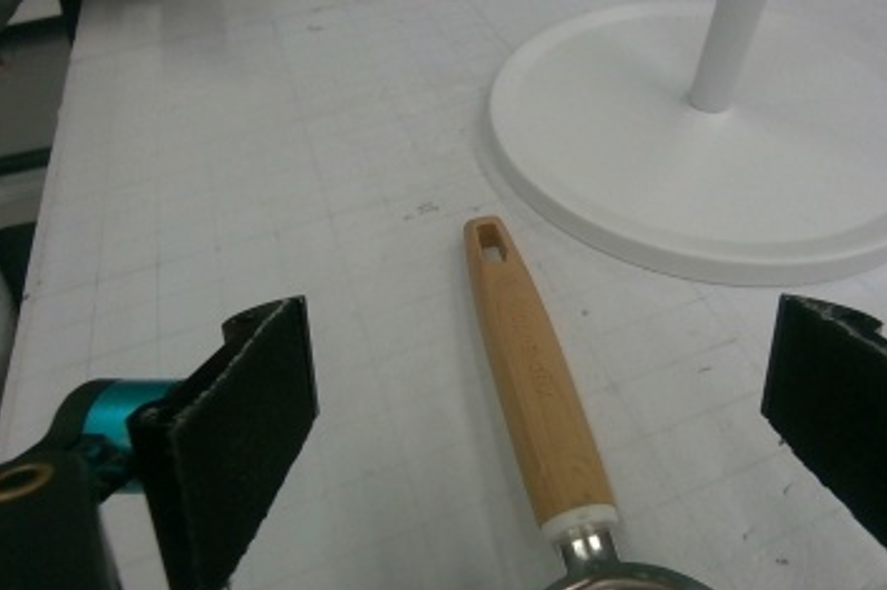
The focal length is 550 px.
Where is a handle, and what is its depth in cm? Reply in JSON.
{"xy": [558, 455], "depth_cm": 14.5}
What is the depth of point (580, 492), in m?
0.139
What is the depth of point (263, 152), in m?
0.264
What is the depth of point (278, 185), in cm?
24.8
